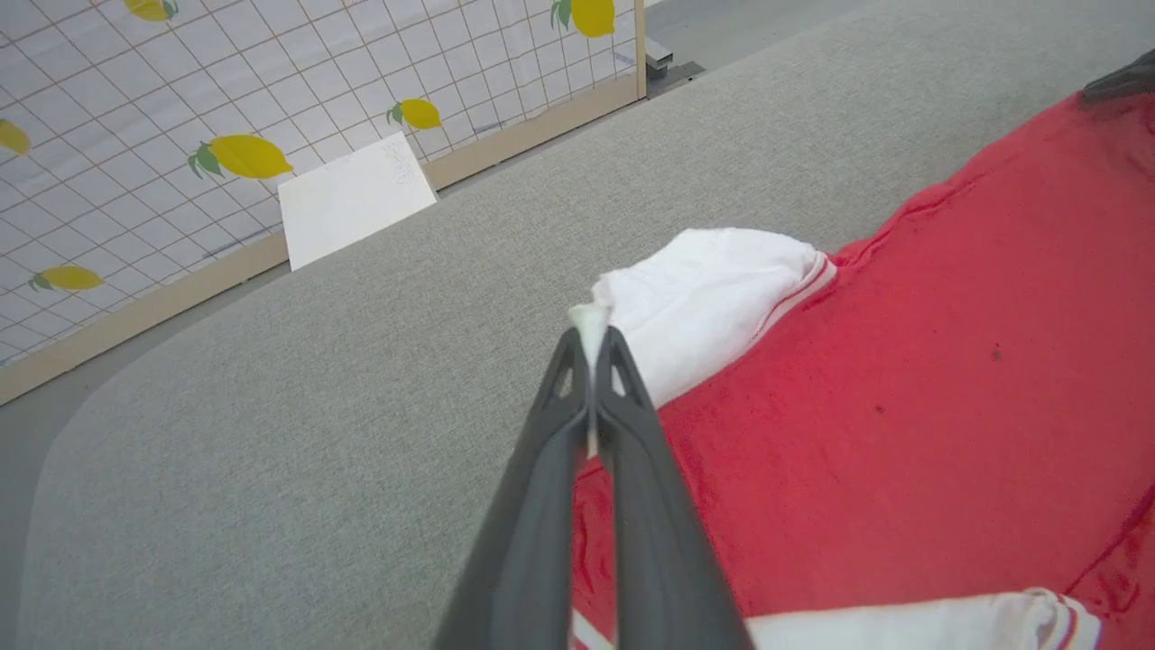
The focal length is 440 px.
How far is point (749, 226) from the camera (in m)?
0.25
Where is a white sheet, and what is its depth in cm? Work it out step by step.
Location: (356, 194)
Edges: (284, 228), (420, 165)
Size in the image = sqrt((420 - 284)^2 + (228 - 165)^2) = 150 px
Real size ≈ 22.8 cm
Distance from the camera = focal length * real size / size in the image = 440 * 22.8 / 150 = 66.9 cm
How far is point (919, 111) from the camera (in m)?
0.29
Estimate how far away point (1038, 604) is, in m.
0.14
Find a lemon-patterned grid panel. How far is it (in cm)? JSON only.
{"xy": [225, 117], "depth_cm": 60.5}
